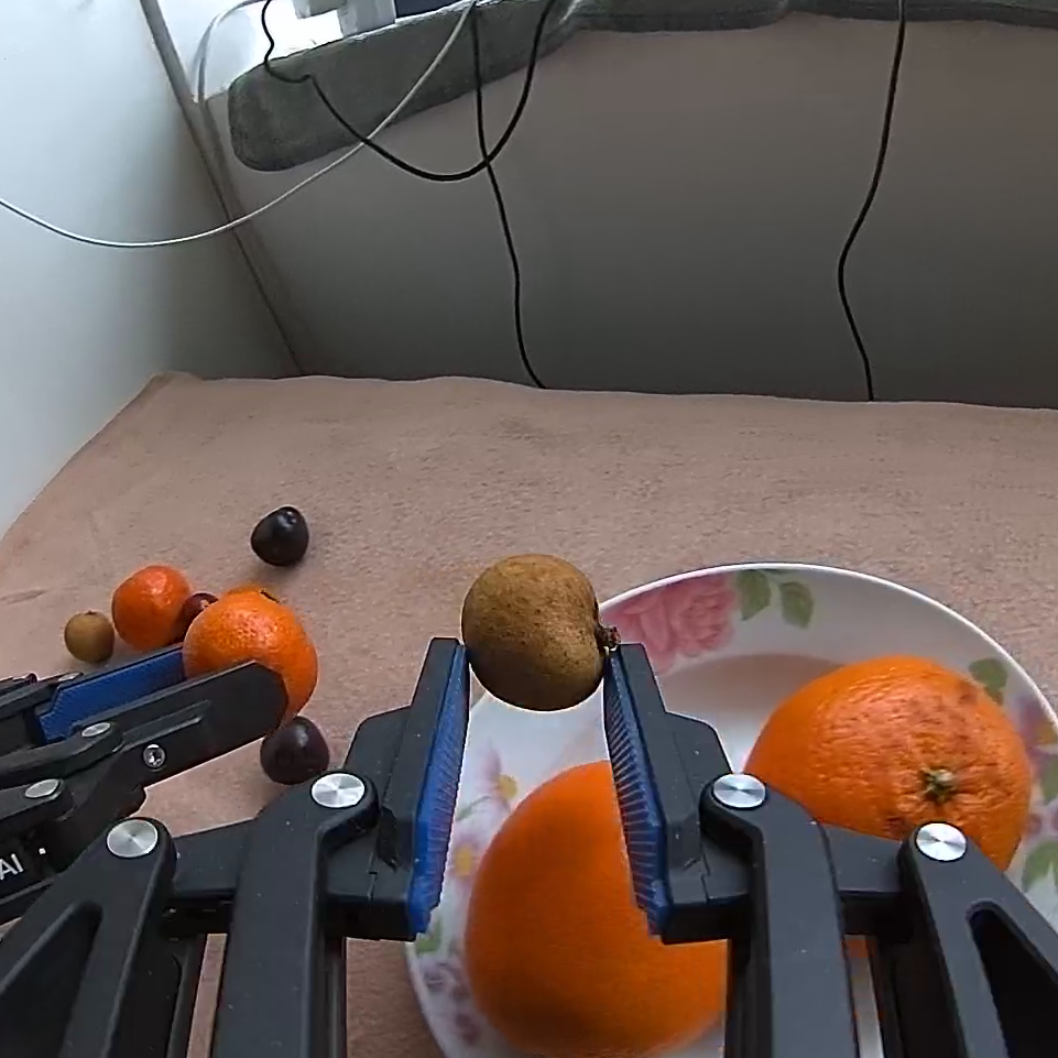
Question: Is it wrong to say the dark cherry at <294, 748> isn't to the left of the longan?
Answer: yes

Question: Explaining to a person looking back at the camera: is the dark cherry at <294, 748> on their right or left relative to the longan?
Answer: right

Question: Dragging both straight at the camera, does the dark cherry at <294, 748> reach it after the longan?
Answer: yes

